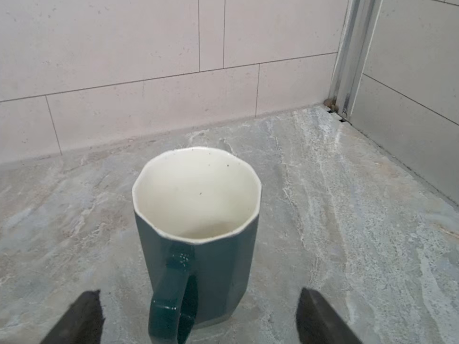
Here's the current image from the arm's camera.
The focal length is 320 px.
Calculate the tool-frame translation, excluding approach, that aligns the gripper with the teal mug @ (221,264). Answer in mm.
Go 16 millimeters right and 64 millimeters down.
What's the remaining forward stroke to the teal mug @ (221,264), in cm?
7.2 centimeters or so.
